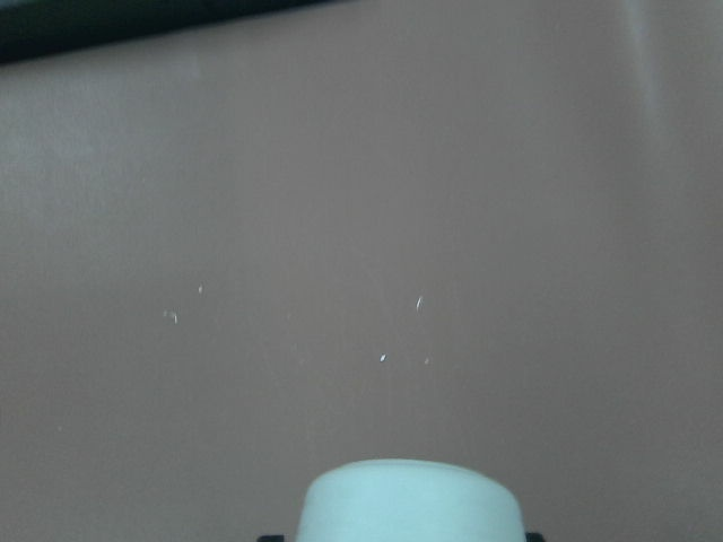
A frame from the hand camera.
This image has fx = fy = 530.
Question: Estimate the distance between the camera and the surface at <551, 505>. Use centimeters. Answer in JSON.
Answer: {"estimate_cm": 33.4}

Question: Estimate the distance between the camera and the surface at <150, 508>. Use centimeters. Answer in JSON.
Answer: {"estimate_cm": 35.5}

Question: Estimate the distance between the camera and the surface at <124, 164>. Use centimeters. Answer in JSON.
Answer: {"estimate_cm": 38.4}

